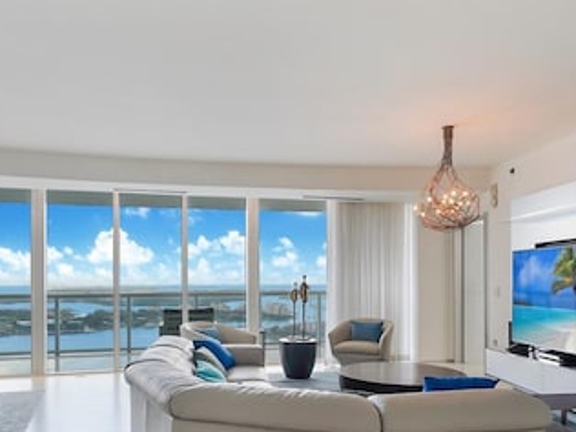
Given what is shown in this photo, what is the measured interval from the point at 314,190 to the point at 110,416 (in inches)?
145

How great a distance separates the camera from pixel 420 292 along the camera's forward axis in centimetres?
795

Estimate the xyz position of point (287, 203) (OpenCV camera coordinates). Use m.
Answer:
(-0.02, -0.16, 8.48)

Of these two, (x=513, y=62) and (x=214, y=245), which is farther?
(x=214, y=245)

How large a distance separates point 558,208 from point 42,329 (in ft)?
19.6

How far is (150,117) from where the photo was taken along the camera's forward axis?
503cm

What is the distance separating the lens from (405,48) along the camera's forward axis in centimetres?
357

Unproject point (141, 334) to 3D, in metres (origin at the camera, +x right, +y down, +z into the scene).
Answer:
(-1.99, 1.61, 7.62)

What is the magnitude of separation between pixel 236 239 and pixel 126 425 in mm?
3905

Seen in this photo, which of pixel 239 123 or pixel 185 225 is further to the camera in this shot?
pixel 185 225

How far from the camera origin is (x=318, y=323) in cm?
835

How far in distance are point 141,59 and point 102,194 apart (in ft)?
13.6

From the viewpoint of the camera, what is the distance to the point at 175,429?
2606mm

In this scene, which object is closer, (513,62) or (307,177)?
(513,62)

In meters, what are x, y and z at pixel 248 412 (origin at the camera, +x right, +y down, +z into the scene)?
(-0.18, 0.88, 2.49)

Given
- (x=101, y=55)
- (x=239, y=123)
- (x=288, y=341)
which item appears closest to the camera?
(x=101, y=55)

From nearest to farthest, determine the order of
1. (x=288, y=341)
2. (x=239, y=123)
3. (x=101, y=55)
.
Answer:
(x=101, y=55) < (x=239, y=123) < (x=288, y=341)

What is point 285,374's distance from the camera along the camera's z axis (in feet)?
22.3

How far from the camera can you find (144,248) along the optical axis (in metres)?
7.73

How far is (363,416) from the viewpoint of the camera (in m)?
2.40

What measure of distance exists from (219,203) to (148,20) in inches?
198

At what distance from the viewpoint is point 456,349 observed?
7980 mm

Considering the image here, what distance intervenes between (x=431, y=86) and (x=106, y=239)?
193 inches
